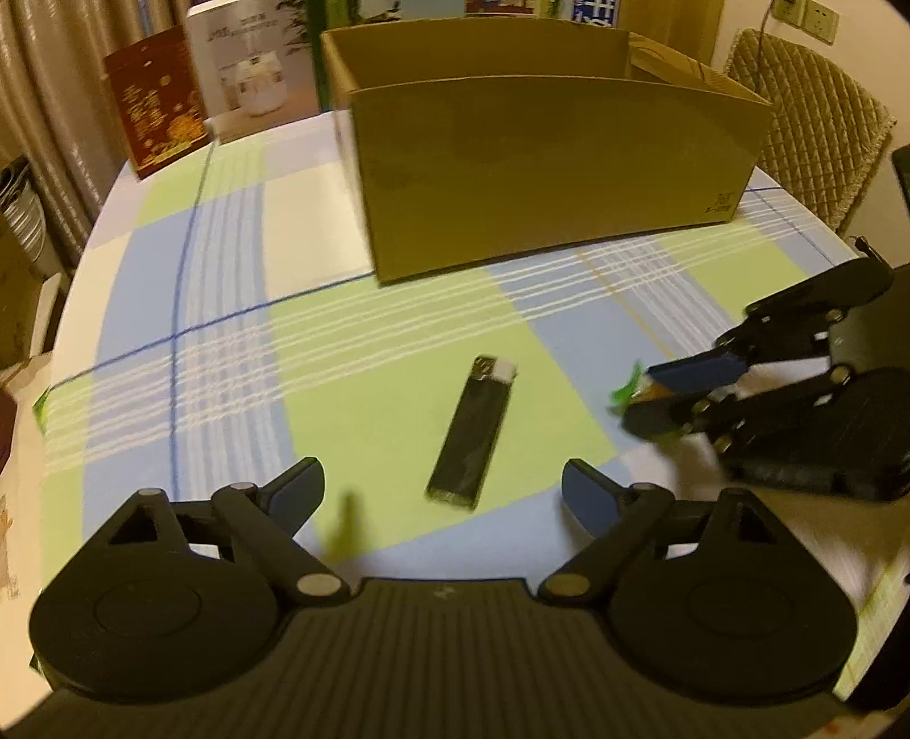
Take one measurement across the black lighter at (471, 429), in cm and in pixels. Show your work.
True size ≈ 2.2 cm
Opposite edges: (450, 423), (496, 437)
Size in pixels = sqrt((496 - 450)^2 + (437 - 423)^2) = 48 px
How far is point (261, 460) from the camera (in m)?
0.19
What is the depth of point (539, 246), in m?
0.28
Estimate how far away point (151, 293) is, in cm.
26.6
